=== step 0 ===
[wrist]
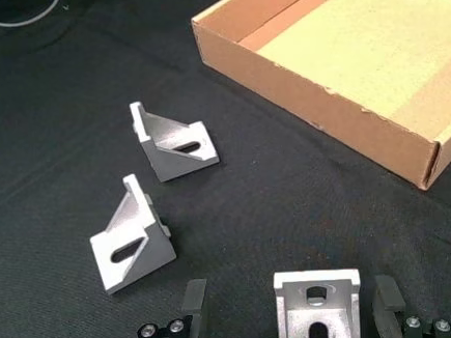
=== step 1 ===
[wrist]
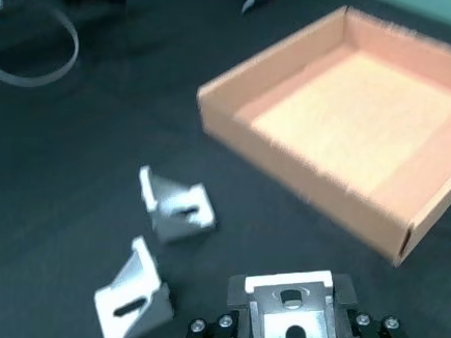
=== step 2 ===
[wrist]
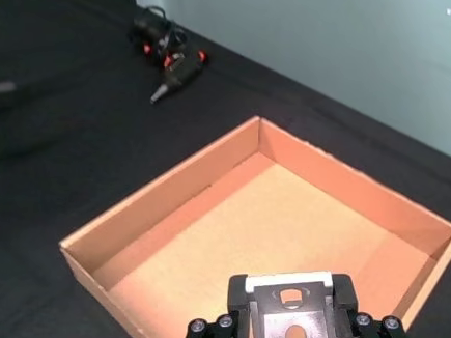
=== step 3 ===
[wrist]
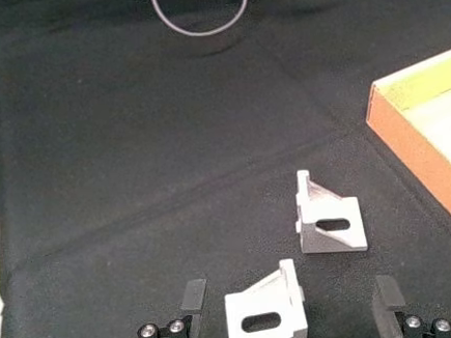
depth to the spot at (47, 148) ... 32.8 cm.
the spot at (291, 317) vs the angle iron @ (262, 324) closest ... The spot at (291, 317).
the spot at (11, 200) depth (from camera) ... 30.2 cm.
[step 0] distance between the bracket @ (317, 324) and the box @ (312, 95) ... 13.5 cm.
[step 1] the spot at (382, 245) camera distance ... 26.0 cm.
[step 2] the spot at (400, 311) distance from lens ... 27.5 cm.
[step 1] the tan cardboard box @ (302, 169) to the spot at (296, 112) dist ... 10.2 cm.
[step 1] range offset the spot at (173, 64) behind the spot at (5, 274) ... 15.9 cm.
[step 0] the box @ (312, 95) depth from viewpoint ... 24.9 cm.
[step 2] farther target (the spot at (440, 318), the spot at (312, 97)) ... The spot at (312, 97).
